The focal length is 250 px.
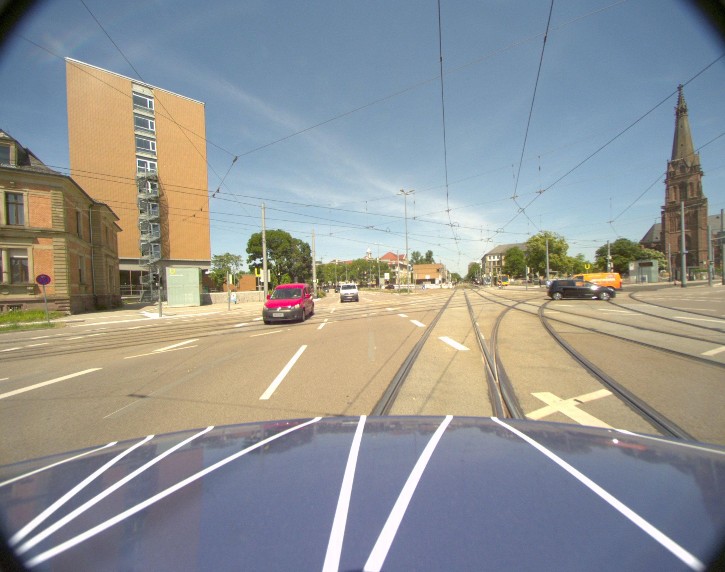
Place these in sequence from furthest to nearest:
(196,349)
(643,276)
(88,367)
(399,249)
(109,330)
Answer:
1. (643,276)
2. (399,249)
3. (109,330)
4. (196,349)
5. (88,367)

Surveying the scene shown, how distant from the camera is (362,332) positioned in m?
8.60

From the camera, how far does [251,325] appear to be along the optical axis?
11848 millimetres

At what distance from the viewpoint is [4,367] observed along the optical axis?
641 cm

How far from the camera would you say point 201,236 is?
4871 centimetres

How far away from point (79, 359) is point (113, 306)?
1134 inches

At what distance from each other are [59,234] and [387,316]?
2617 cm

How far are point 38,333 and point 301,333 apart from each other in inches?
572

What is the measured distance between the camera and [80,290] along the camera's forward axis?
2236 cm

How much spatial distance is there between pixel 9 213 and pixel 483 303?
114 ft

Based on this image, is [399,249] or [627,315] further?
[399,249]

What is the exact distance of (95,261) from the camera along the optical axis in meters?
25.7

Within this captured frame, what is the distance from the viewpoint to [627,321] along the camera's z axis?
8.69 meters

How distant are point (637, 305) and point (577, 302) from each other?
2.93 m

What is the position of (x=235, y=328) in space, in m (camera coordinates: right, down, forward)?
(-5.64, 1.74, 11.15)

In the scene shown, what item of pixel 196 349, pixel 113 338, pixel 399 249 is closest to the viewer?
pixel 196 349

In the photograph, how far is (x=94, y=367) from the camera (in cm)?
586

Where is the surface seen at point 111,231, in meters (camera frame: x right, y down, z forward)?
(-29.71, -6.80, 29.97)

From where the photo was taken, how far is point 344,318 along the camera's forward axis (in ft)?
43.4

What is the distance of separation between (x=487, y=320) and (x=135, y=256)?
55078 mm

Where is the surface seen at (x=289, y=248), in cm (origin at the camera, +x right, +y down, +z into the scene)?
(-2146, -1185, 7392)

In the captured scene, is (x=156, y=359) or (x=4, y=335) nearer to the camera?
(x=156, y=359)
